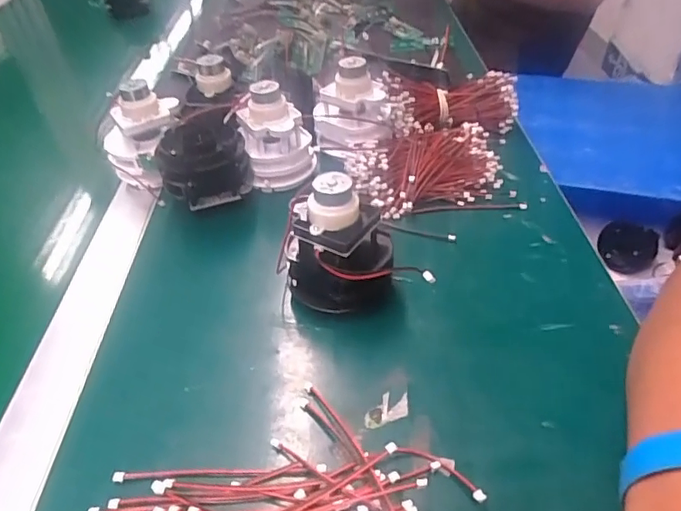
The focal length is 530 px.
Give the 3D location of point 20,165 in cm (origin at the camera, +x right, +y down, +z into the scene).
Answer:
(-78.1, -22.0, 129.1)

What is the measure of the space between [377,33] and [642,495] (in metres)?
0.676

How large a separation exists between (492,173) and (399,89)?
13.2cm

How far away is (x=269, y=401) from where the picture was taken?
30.4 centimetres

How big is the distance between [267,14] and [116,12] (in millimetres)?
318

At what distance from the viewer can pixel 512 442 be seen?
276mm

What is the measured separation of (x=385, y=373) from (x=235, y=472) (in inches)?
3.94

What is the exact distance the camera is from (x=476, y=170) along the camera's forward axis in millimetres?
441

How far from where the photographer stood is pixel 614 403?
28.9 cm

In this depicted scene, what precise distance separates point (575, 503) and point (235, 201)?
0.319m

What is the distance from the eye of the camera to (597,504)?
9.95 inches

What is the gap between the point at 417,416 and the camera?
290 millimetres

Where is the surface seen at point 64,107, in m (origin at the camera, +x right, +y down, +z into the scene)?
(-0.645, -0.345, 1.236)

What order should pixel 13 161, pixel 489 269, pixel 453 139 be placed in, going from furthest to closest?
1. pixel 13 161
2. pixel 453 139
3. pixel 489 269

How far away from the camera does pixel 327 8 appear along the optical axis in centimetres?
76.3

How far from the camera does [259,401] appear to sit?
1.003 ft

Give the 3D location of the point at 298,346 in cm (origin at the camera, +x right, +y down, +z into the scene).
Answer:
(-2.6, 5.7, 33.2)

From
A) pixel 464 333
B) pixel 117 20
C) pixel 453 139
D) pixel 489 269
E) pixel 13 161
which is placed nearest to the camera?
pixel 464 333

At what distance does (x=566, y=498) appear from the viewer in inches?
10.07

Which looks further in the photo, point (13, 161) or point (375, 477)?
point (13, 161)

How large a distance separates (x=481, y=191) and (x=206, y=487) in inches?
11.92

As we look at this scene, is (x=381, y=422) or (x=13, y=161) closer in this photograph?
(x=381, y=422)

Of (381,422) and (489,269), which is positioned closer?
(381,422)
